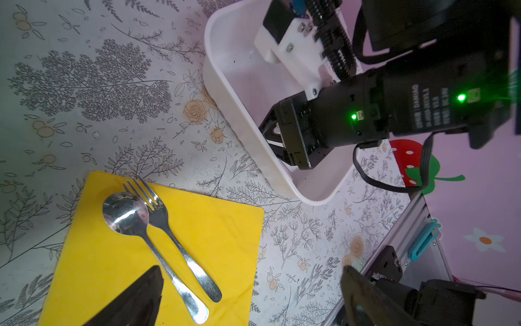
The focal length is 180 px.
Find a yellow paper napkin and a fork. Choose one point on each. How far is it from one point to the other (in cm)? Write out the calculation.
Yellow paper napkin: at (216, 226), depth ≈ 23.1 cm
Fork: at (158, 212), depth ≈ 20.3 cm
Gap across the image ≈ 6.3 cm
Depth gap = 23.1 - 20.3 = 2.8 cm
Total distance = sqrt(gap across the image^2 + depth gap^2) = sqrt(6.3^2 + 2.8^2) = 6.9 cm
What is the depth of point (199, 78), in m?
0.24
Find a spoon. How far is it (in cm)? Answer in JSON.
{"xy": [125, 213], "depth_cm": 17.6}
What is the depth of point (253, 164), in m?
0.27
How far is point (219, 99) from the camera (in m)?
0.23
